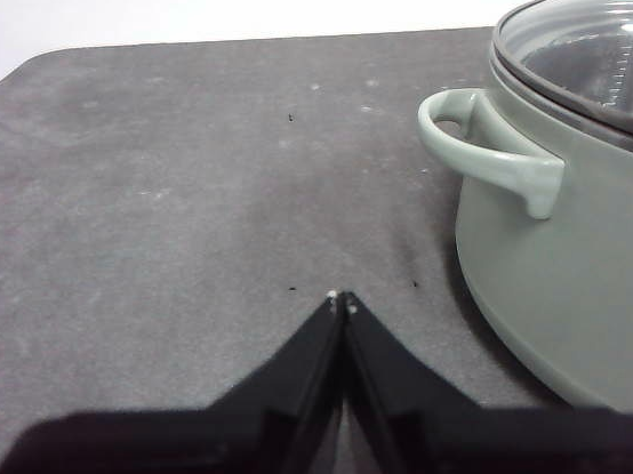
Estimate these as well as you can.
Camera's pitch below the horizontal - 38 degrees
